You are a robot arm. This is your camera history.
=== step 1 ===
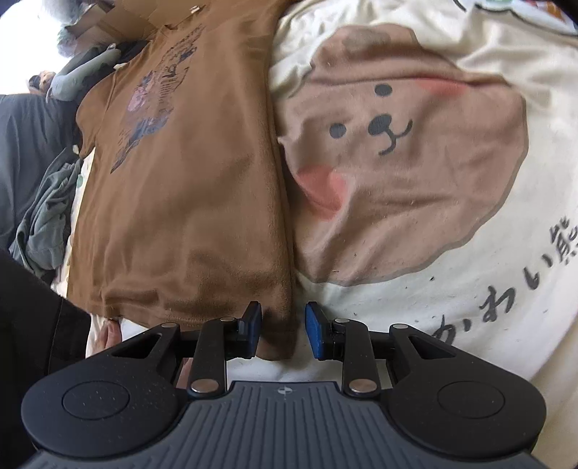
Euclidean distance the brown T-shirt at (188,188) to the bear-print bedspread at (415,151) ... 18.5 centimeters
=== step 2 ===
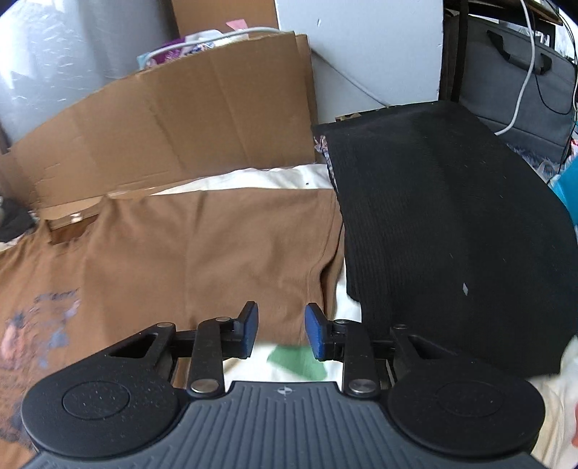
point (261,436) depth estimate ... 4.2 centimeters
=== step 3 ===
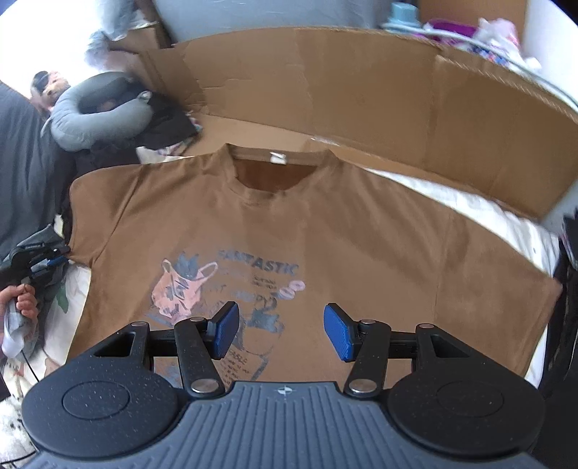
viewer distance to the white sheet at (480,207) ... 31.8 centimeters
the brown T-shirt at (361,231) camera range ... 35.9 centimeters
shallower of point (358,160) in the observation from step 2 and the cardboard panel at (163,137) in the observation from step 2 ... point (358,160) in the observation from step 2
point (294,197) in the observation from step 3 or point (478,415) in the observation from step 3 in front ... point (478,415) in the observation from step 3
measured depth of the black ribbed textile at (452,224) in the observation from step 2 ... 18.0 centimeters
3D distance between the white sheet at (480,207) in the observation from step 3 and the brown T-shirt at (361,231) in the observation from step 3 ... 18.7 centimeters
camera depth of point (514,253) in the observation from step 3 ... 27.4 centimeters
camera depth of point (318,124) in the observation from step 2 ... 36.9 centimeters
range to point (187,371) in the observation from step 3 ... 6.2 centimeters
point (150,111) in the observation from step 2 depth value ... 35.0 centimeters
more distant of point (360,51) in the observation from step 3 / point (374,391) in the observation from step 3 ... point (360,51) in the observation from step 3
